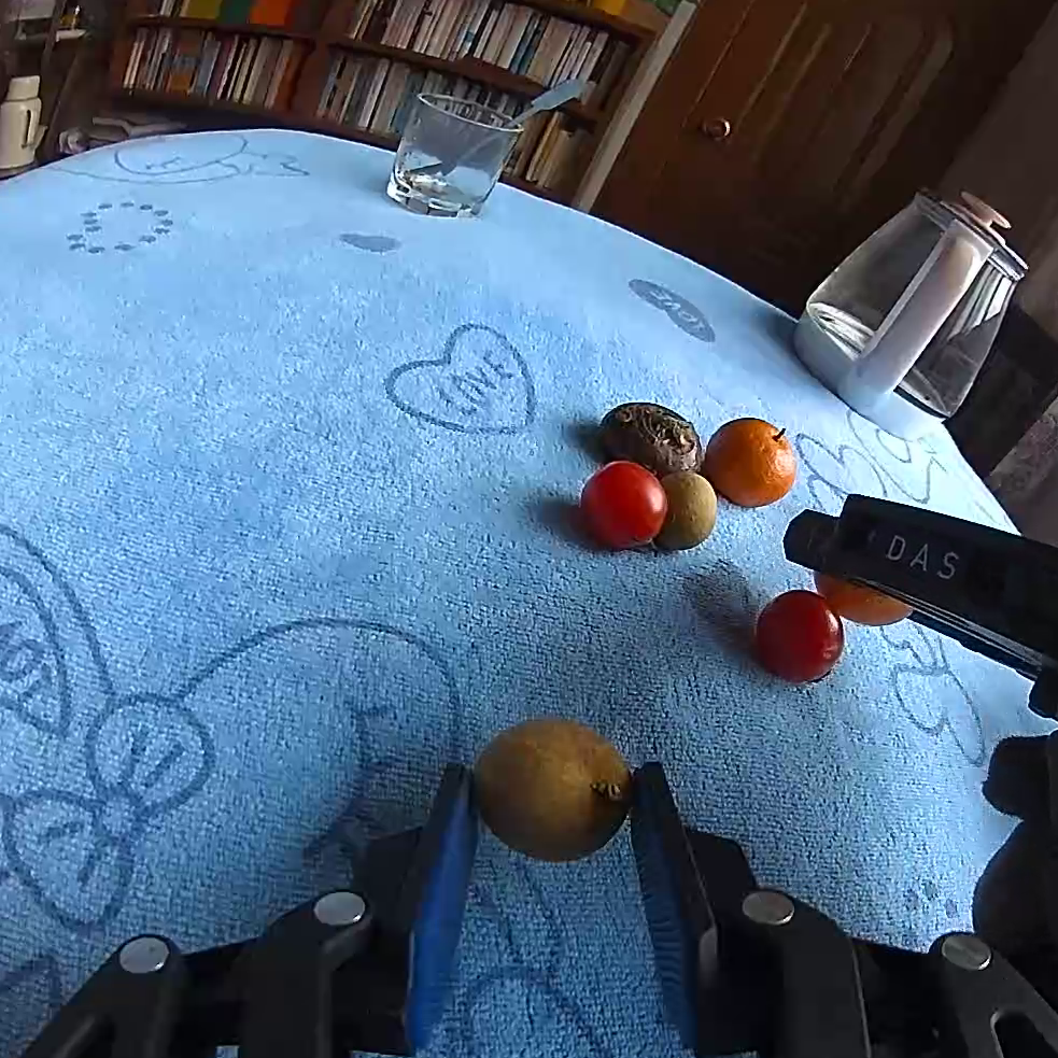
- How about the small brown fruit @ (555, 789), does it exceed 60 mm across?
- No
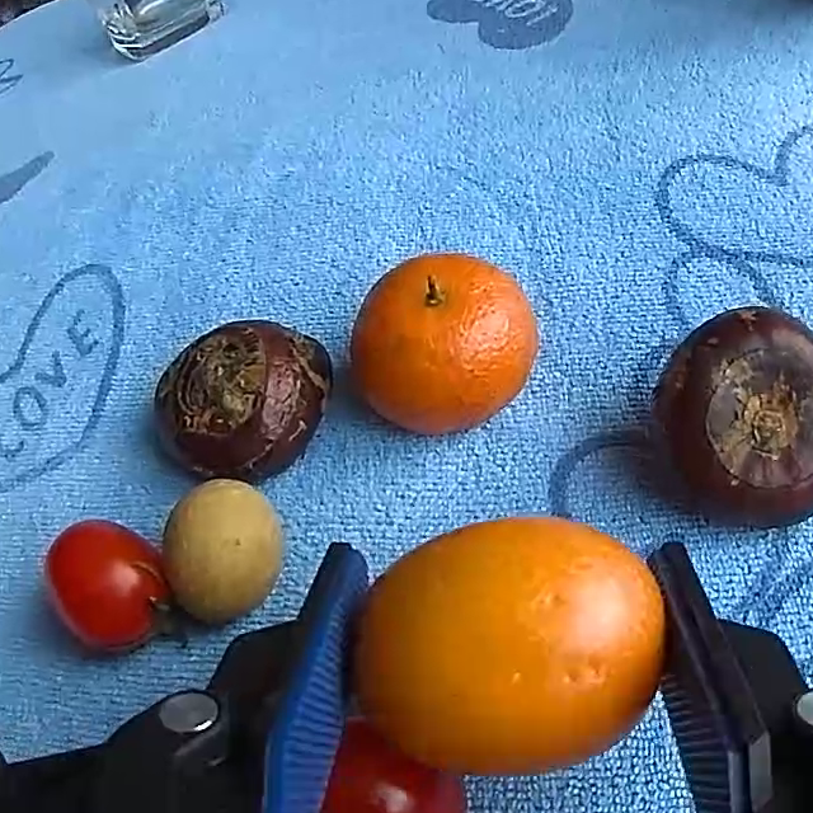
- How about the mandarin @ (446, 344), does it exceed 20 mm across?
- Yes
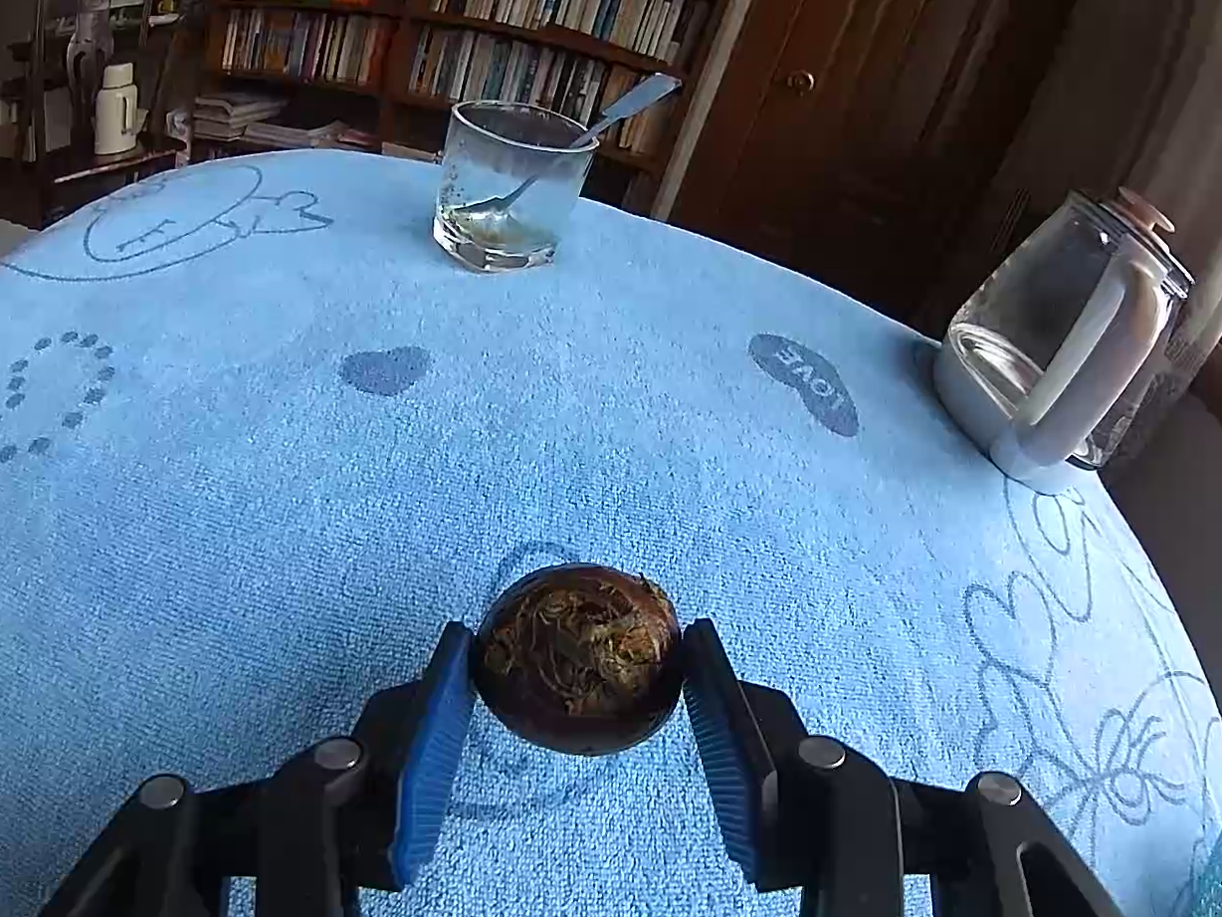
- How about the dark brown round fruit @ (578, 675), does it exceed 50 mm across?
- No
